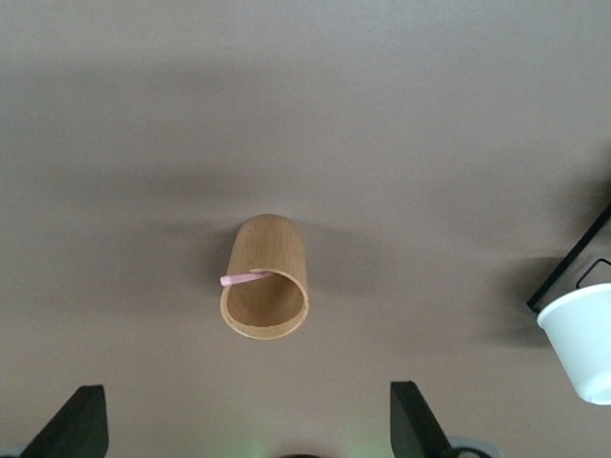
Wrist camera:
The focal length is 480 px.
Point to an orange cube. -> I can't tell, because I don't see any orange cube.
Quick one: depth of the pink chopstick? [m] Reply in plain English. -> That's 0.437 m.
